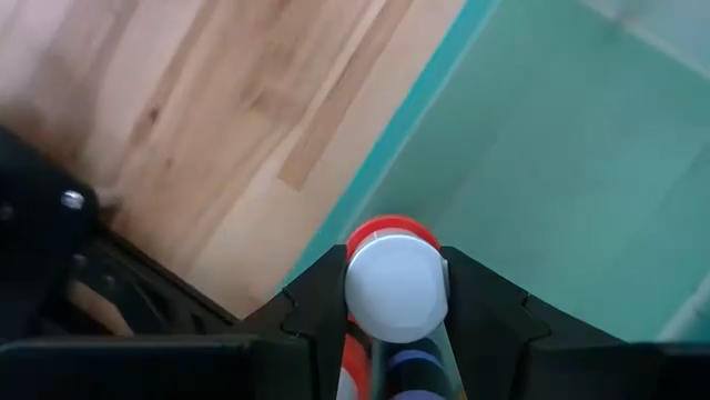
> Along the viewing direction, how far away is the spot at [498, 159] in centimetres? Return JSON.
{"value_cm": 19.3}
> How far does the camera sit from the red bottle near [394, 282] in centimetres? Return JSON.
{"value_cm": 8.9}
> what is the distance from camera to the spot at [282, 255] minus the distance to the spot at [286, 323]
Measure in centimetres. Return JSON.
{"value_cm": 14.7}
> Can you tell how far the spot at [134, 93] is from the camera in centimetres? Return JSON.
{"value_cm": 21.0}
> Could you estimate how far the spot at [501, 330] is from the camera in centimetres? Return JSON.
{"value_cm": 6.3}
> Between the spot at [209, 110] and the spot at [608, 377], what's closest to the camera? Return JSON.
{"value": "spot at [608, 377]"}
